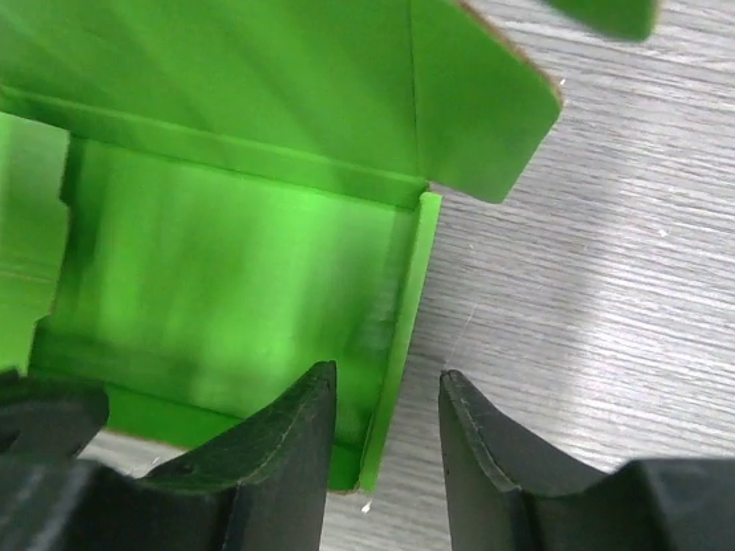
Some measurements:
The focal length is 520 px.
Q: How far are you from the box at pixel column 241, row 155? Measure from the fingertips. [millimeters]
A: ~74 mm.
